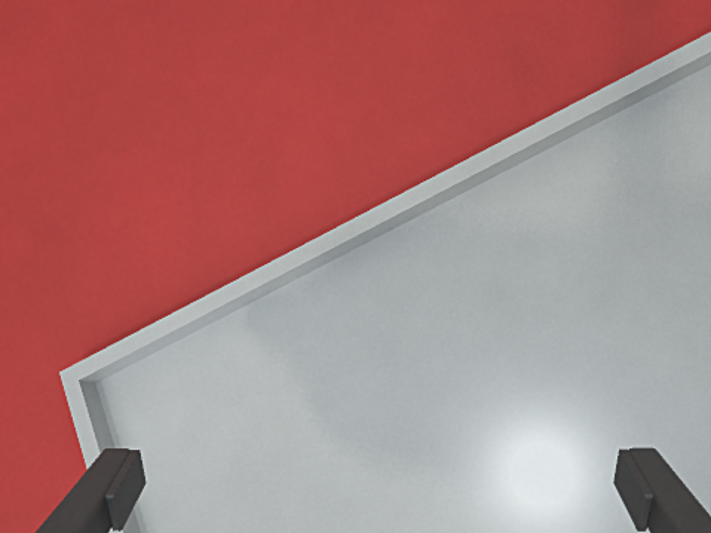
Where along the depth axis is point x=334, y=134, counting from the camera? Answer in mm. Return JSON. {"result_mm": 247}
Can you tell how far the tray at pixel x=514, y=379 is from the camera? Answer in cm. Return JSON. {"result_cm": 20.2}
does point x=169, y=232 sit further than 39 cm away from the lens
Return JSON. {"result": false}
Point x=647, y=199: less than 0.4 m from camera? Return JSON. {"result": true}
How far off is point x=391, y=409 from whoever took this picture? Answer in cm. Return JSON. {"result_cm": 20.9}
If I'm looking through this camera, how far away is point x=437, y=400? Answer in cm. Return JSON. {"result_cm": 20.6}
